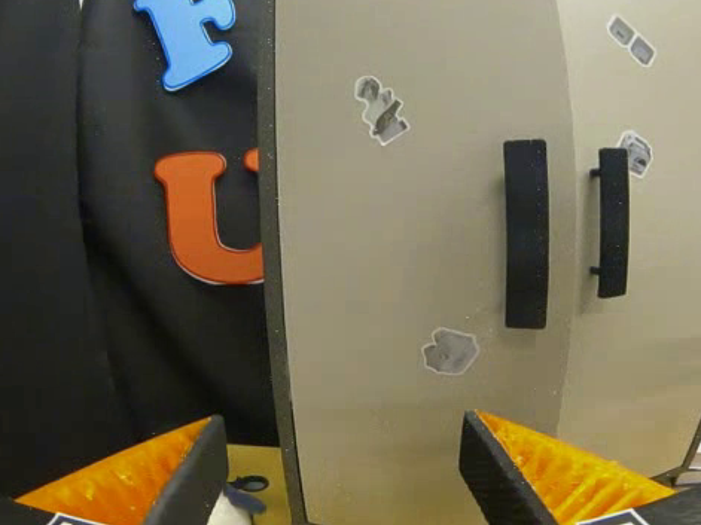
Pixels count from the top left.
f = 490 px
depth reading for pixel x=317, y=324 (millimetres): 412
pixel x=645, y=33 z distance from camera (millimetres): 315
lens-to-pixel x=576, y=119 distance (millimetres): 318
